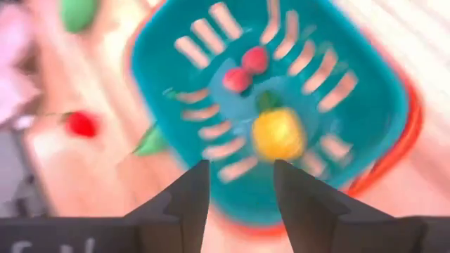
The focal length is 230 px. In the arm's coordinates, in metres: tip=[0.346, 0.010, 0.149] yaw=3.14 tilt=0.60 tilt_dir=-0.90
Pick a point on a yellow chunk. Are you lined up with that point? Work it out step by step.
Yellow chunk: at (278, 133)
Where the gripper would land if lowered straight down: (287, 157)
Offset right in the image ~ -0.002 m
Offset up in the image ~ 0.024 m
Image right, in the arm's axes = (cos(yaw), sin(yaw)) = (cos(3.14), sin(3.14)) = (-1.000, 0.002)
Image up, in the arm's axes = (-sin(yaw), cos(yaw)) = (-0.002, -1.000)
Move = offset right * image right + offset up * image up = -0.002 * (-1.000, 0.002) + 0.024 * (-0.002, -1.000) = (0.002, -0.024) m
Target = tip + move = (0.346, 0.010) + (0.002, -0.024) = (0.348, -0.014) m
Length of the move = sqrt(0.002**2 + (-0.024)**2) = 0.024 m
Lined up (within 0.02 m)? 0.024 >= 0.02, so no
